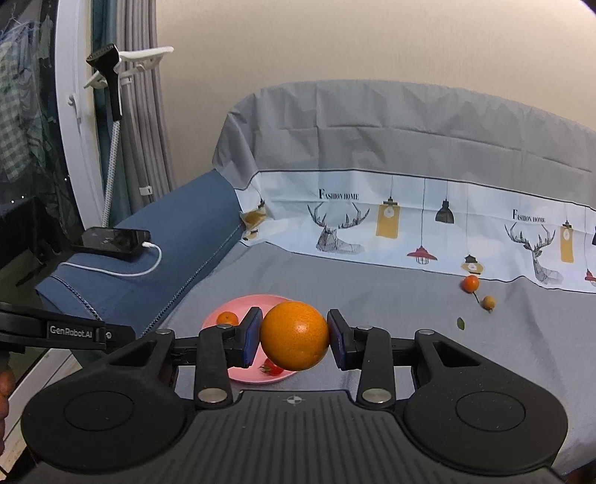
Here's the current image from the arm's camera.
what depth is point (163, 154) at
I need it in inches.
42.1

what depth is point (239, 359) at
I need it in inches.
3.6

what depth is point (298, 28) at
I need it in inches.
29.0

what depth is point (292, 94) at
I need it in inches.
29.1

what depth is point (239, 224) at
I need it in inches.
30.5

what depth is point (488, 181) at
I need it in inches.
26.0

